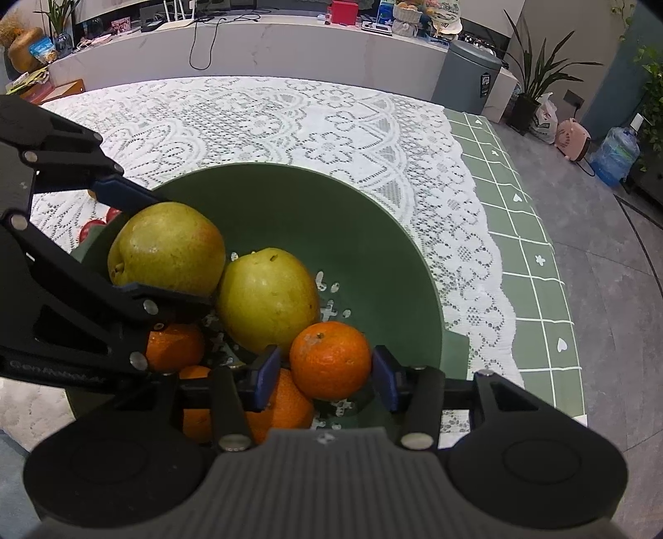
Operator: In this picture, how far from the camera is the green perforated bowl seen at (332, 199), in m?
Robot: 0.189 m
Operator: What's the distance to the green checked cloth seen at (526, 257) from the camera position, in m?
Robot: 0.285 m
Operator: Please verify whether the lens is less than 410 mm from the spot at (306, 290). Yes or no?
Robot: yes
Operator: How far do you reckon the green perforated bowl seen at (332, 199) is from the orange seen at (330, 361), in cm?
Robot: 10.3 cm
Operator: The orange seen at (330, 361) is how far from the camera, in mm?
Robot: 130 mm
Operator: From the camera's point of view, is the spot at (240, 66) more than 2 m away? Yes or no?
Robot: no
